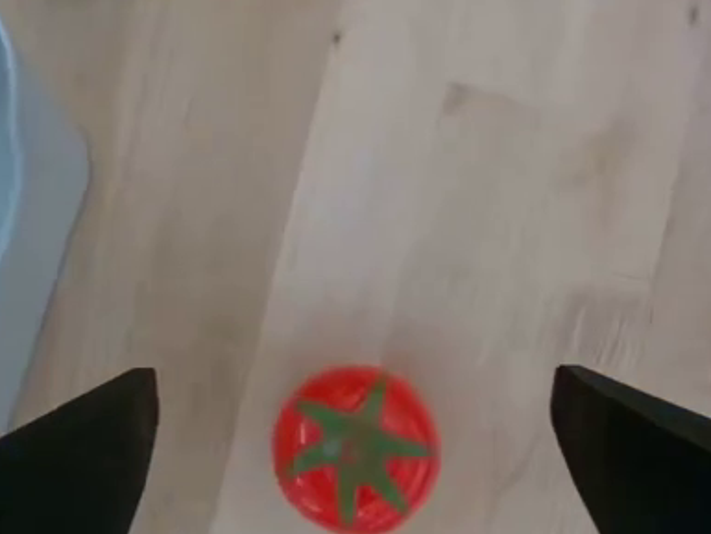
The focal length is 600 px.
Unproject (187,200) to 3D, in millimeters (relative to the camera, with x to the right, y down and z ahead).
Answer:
(-63, -25, 219)

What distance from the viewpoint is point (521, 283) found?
9.05 inches

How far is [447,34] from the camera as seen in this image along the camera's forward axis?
235 mm

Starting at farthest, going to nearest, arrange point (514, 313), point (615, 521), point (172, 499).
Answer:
point (514, 313)
point (172, 499)
point (615, 521)

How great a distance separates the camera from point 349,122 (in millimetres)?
228

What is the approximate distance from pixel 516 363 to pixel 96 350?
0.155 m

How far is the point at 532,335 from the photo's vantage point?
9.00 inches

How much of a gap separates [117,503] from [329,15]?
198 millimetres

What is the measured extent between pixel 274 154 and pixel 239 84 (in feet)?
0.098

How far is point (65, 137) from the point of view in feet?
0.598

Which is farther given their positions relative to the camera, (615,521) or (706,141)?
(706,141)

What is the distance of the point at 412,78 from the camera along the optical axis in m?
0.232

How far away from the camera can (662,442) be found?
0.266 feet

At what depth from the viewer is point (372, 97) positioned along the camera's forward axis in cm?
23.0

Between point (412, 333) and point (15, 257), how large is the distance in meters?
0.135

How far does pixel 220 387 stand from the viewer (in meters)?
0.211

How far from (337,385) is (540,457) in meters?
0.093

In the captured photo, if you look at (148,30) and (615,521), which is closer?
(615,521)

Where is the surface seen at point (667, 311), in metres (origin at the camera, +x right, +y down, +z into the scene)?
(0.116, 0.017, 0.235)

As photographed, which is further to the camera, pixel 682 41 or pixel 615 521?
pixel 682 41

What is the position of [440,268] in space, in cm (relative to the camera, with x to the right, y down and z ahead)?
(3.1, 0.1, 22.7)

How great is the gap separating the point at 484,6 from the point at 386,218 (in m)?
0.091

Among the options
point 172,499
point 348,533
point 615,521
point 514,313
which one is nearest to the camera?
point 615,521
